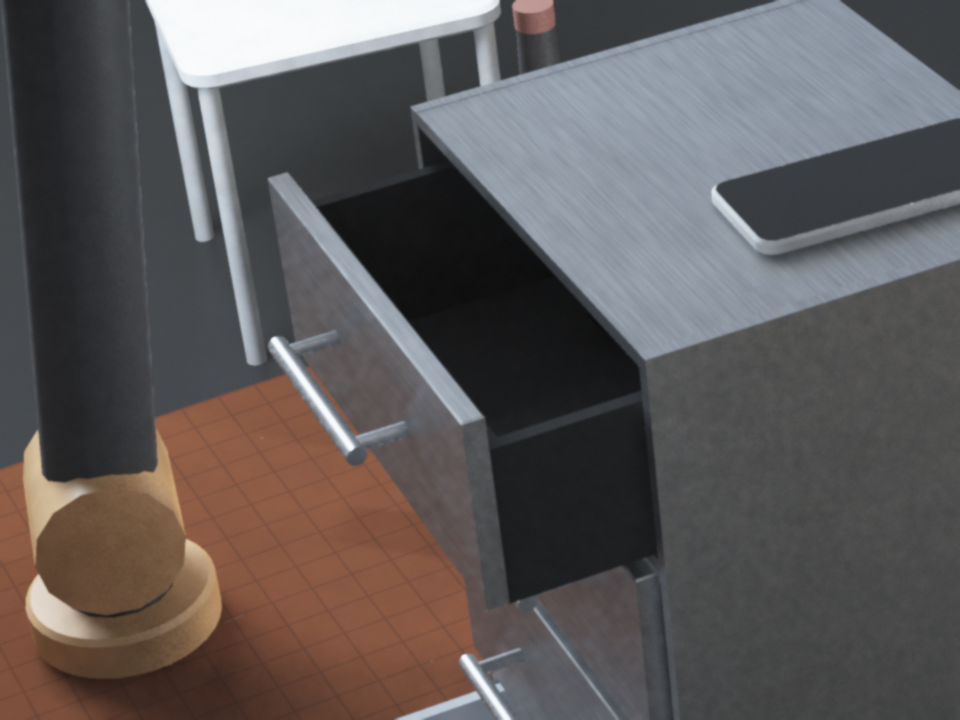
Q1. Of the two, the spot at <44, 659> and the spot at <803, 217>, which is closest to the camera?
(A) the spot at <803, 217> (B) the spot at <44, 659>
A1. (A) the spot at <803, 217>

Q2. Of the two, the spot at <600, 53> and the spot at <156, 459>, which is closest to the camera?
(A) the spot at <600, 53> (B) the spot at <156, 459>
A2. (A) the spot at <600, 53>

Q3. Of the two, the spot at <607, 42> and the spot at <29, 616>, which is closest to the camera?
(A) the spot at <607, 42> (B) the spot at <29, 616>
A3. (B) the spot at <29, 616>

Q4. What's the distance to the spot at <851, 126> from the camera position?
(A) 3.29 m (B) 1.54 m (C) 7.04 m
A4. (B) 1.54 m

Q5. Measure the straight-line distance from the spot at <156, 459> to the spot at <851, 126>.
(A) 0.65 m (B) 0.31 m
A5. (A) 0.65 m

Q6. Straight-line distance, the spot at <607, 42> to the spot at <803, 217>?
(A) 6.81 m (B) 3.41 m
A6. (B) 3.41 m

